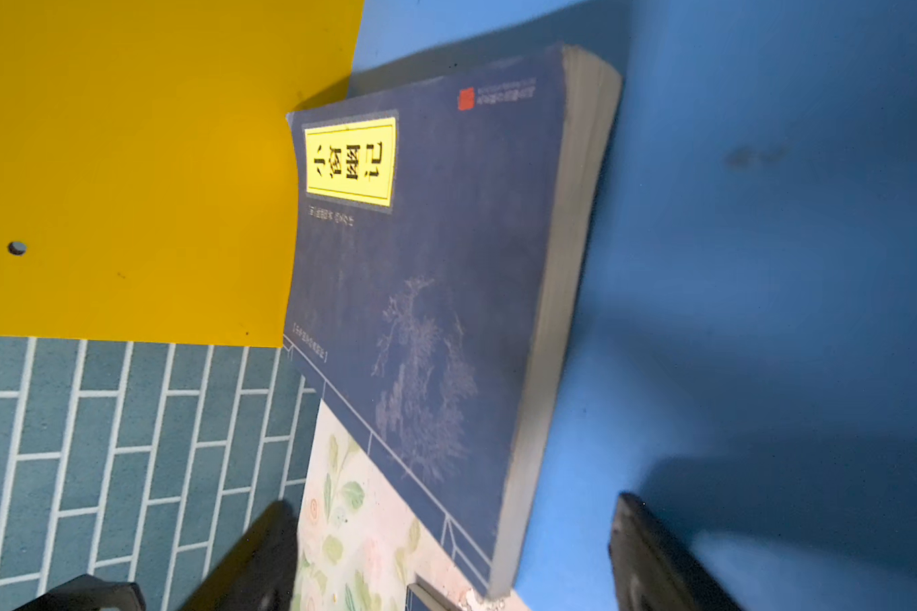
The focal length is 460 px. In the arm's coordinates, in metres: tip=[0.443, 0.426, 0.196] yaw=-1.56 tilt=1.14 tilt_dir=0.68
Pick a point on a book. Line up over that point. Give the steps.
Book: pixel (450, 168)
Spot straight below the gripper: (553, 506)
Error right in the picture ≈ -0.012 m
Error up in the picture ≈ 0.086 m
Picture right, in the arm's axes = (cos(yaw), sin(yaw)) = (cos(-1.56), sin(-1.56)) = (0.011, -1.000)
Picture up, in the arm's axes = (-sin(yaw), cos(yaw)) = (1.000, 0.011)
Move = error right · picture right + error up · picture up = -0.012 · (0.011, -1.000) + 0.086 · (1.000, 0.011) = (0.086, 0.013) m
New position = tip + move = (0.443, 0.426) + (0.086, 0.013) = (0.529, 0.439) m
Distance to move = √(0.086² + 0.013²) = 0.087 m
Lined up already (within 0.02 m)? 0.087 ≥ 0.02, so no
